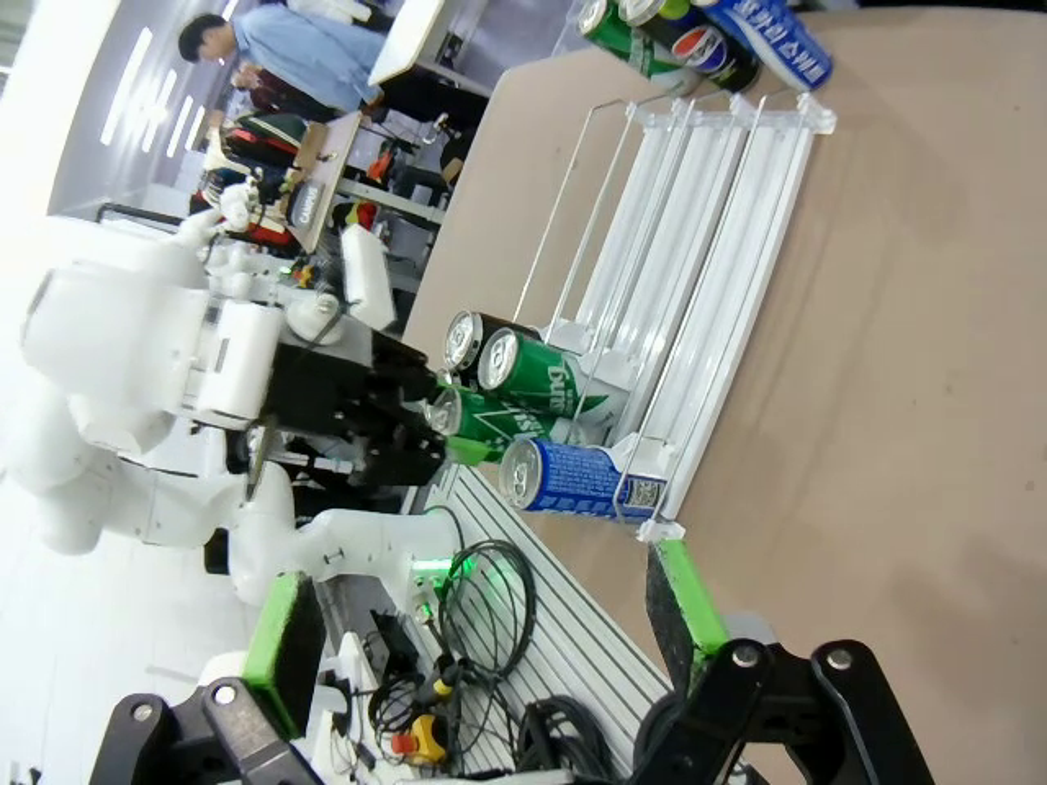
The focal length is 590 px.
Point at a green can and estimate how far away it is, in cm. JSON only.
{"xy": [525, 372], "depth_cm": 46.6}
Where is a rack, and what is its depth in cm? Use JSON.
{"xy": [660, 327], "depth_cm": 52.3}
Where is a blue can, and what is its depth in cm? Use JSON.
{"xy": [776, 33], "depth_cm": 36.8}
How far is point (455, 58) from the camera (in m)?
3.72
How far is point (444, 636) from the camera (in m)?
1.00
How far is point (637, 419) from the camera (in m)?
0.53
